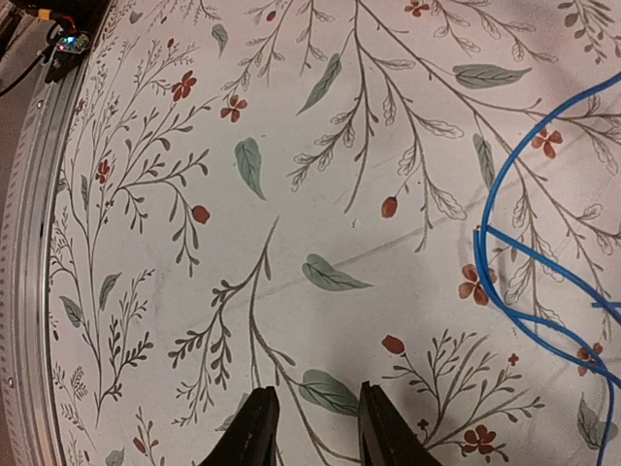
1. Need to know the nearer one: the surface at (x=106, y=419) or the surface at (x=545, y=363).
That's the surface at (x=545, y=363).
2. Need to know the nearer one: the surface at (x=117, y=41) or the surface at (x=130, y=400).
That's the surface at (x=130, y=400).
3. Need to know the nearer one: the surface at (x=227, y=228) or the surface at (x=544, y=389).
That's the surface at (x=544, y=389).
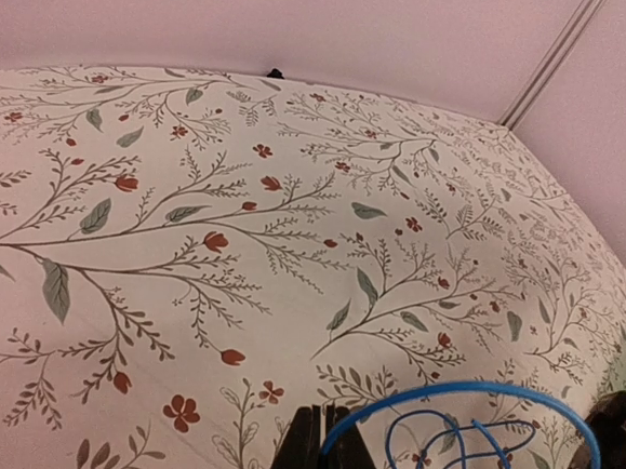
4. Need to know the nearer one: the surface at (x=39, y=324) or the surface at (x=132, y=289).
That's the surface at (x=39, y=324).
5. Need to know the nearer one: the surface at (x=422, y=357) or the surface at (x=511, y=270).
That's the surface at (x=422, y=357).
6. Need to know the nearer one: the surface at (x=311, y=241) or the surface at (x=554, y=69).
That's the surface at (x=311, y=241).
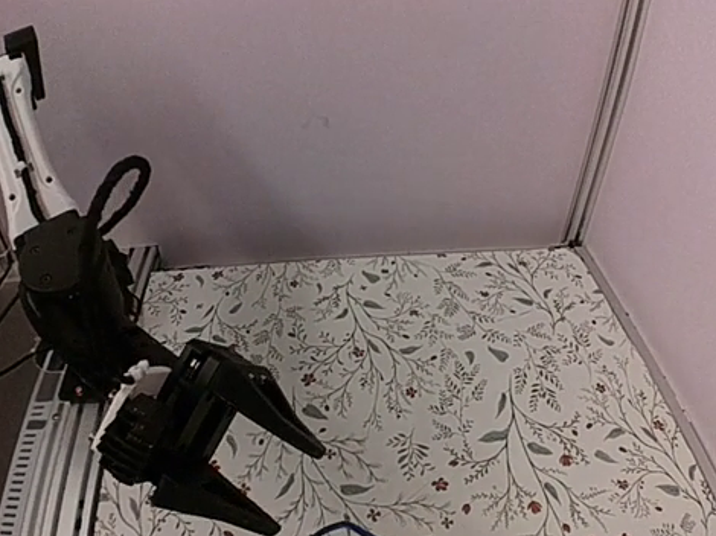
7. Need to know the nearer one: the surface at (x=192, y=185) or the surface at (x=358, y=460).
That's the surface at (x=358, y=460).
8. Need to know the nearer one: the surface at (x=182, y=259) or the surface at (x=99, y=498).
That's the surface at (x=99, y=498).
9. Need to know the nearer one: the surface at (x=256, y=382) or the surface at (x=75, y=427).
That's the surface at (x=256, y=382).
